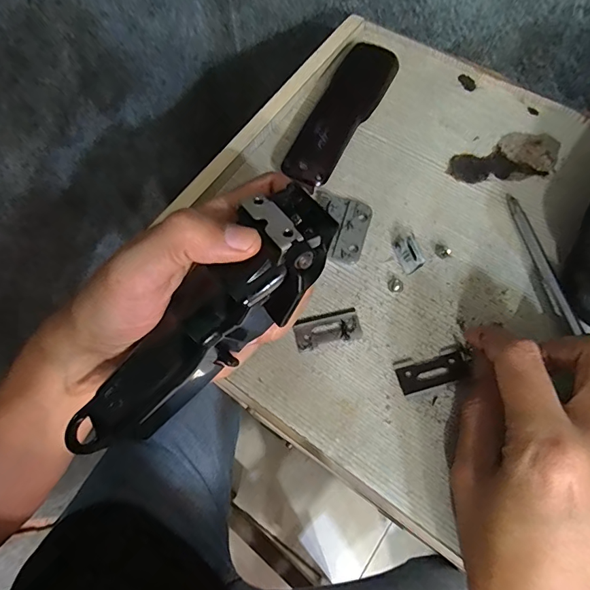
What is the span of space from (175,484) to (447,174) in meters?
0.464

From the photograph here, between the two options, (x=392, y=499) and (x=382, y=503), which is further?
(x=382, y=503)

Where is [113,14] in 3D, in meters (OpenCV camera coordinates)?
(-0.184, -0.283, 0.437)

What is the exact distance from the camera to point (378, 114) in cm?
32.3

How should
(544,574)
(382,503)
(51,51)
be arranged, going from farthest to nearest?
1. (382,503)
2. (51,51)
3. (544,574)

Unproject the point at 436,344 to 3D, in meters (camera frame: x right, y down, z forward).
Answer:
(0.085, 0.030, 0.259)

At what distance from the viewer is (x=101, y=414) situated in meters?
0.223

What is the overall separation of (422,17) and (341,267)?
0.242 metres

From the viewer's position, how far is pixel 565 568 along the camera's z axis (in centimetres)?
16.5

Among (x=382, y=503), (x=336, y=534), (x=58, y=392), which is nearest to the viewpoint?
(x=58, y=392)

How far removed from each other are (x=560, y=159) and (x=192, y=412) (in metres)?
0.518

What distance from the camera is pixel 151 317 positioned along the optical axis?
0.204 meters

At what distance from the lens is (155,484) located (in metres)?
0.523

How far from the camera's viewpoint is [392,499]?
231mm

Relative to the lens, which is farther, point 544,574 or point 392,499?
point 392,499

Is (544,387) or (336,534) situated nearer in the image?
(544,387)

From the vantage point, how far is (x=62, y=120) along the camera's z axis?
1.443 feet

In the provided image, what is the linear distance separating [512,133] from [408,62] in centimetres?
10.0

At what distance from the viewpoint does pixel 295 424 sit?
0.807ft

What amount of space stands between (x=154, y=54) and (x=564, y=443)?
548mm

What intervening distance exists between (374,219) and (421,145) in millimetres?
71

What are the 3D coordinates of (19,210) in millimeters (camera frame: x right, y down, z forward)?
(-287, -88, 450)

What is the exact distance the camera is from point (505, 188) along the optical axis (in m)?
0.295
